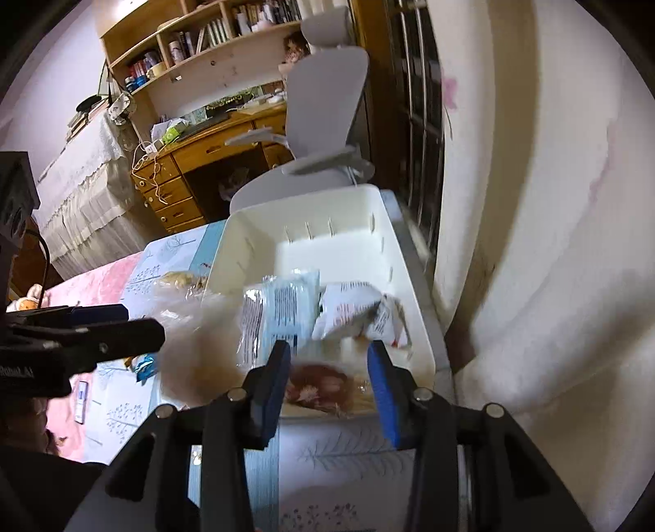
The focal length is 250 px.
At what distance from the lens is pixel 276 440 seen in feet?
0.817

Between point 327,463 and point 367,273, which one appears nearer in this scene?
point 327,463

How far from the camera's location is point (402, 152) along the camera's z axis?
85.6cm

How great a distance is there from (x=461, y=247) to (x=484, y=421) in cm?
18.4

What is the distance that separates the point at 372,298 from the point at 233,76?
5.606ft

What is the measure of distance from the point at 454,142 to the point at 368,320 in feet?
0.659

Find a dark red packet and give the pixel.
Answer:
[324, 383]

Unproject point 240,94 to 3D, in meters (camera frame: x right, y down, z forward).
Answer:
(-0.555, -1.182, 1.188)

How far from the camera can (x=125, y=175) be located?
1069mm

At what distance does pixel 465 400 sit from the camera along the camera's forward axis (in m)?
0.218

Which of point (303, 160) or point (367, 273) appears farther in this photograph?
point (303, 160)

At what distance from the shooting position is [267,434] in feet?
0.230

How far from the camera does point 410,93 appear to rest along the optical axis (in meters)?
0.590

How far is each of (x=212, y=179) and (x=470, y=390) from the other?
177.0cm

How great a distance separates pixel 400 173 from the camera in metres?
0.961

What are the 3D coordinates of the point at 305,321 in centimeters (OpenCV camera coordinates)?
(-2.8, 4.8, 29.9)

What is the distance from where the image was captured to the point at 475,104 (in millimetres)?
111

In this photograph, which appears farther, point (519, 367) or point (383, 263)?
point (383, 263)
